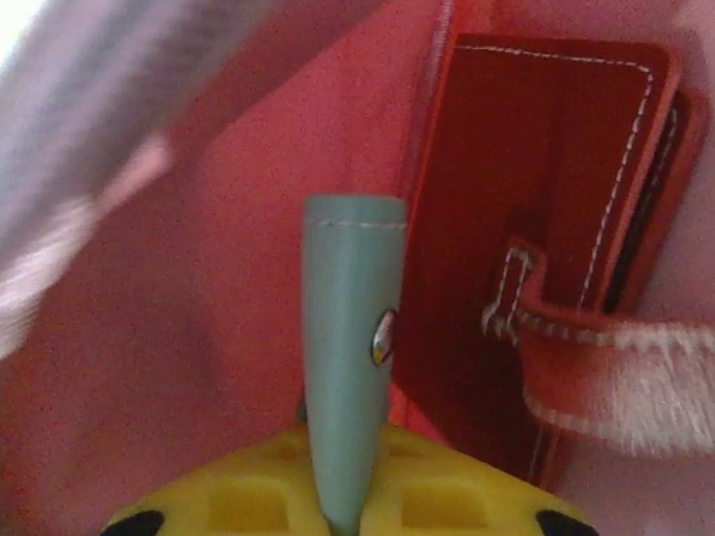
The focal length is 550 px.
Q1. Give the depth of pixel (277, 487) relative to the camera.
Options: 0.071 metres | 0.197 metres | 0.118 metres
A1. 0.071 metres

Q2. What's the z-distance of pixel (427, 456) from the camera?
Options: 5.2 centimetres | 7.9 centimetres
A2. 7.9 centimetres

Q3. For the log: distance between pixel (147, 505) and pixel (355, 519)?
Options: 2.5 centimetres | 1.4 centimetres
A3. 2.5 centimetres

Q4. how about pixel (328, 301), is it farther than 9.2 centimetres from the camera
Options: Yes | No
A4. No

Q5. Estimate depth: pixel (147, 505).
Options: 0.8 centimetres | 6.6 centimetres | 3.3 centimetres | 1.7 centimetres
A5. 6.6 centimetres

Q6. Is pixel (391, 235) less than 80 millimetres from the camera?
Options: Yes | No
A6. Yes

